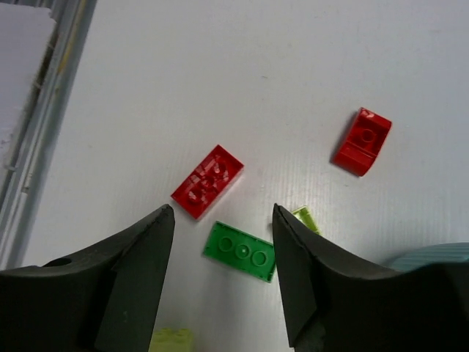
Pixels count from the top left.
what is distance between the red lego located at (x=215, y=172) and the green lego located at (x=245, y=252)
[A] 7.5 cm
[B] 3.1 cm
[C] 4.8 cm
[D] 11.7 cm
A

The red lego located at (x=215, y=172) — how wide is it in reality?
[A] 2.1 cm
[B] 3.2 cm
B

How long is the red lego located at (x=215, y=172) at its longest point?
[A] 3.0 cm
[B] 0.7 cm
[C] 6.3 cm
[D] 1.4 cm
C

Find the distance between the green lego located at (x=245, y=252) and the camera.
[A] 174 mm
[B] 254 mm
B

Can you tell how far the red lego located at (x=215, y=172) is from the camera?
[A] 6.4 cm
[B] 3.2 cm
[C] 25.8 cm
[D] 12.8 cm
C

